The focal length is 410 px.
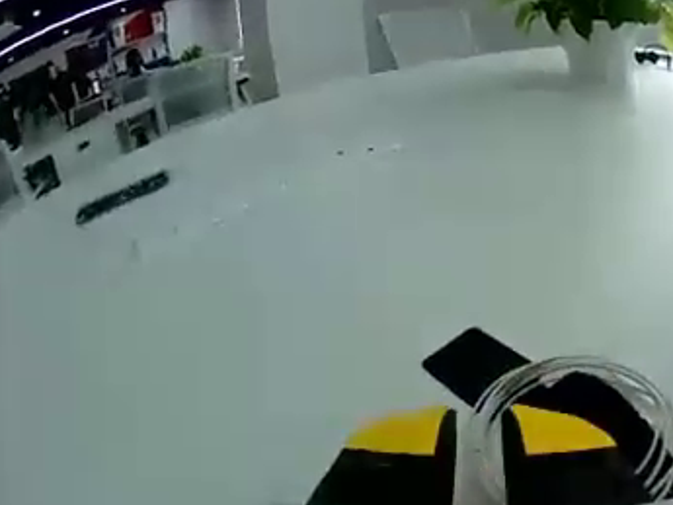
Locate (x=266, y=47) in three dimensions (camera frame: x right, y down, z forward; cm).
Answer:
(-53.6, -128.5, 244.0)

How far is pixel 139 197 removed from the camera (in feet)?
1.632

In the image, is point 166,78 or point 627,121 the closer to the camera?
point 627,121

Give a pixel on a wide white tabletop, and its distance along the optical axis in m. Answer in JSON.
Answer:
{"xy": [217, 312], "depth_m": 0.253}

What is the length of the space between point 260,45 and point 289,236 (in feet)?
8.547

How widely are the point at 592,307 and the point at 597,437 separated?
0.122 metres

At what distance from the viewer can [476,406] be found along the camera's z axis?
15.2 cm

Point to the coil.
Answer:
[588, 410]

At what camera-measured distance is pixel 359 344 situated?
203mm

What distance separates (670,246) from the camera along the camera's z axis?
19.5 centimetres

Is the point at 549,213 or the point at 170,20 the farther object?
the point at 170,20

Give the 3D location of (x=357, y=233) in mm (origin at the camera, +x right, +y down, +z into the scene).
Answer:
(16, -14, 299)

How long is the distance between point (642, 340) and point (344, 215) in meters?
0.233

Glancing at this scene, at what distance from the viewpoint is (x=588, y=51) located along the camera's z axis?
58.2 centimetres

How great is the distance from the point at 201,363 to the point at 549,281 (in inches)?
7.80

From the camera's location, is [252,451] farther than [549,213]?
No

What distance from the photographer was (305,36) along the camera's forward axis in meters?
2.442

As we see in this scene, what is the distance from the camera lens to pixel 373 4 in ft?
10.495

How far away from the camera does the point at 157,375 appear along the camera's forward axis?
213mm
